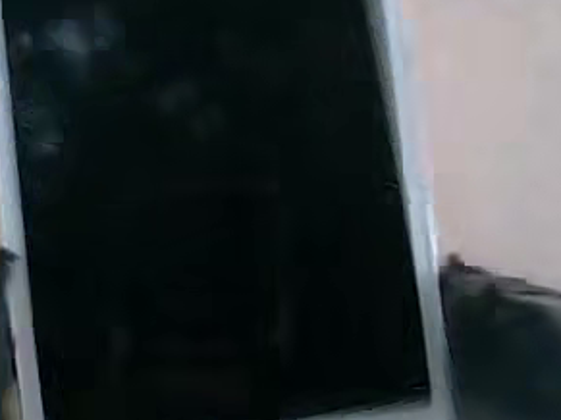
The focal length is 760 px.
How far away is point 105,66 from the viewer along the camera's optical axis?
0.095 meters

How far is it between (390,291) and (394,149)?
1.8cm

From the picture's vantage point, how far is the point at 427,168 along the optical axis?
0.327ft

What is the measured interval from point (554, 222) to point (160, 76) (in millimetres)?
54

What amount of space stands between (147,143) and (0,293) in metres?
0.026

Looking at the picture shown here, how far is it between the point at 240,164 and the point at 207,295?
17mm

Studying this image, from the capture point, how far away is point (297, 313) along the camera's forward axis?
95mm

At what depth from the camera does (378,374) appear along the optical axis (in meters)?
0.095

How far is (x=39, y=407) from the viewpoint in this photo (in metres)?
0.090

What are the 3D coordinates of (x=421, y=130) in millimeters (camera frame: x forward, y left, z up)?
(104, -18, 10)

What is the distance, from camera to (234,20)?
0.320 ft

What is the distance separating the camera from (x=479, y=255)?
0.105 metres

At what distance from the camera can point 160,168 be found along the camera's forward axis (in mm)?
95

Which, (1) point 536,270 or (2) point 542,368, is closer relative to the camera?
(2) point 542,368

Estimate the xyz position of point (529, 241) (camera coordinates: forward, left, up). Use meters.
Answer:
(0.105, -0.031, -0.004)

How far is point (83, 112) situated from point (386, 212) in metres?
0.040

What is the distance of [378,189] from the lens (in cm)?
9.7

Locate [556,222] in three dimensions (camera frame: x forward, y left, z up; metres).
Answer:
(0.105, -0.035, -0.002)

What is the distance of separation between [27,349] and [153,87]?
3.7 centimetres
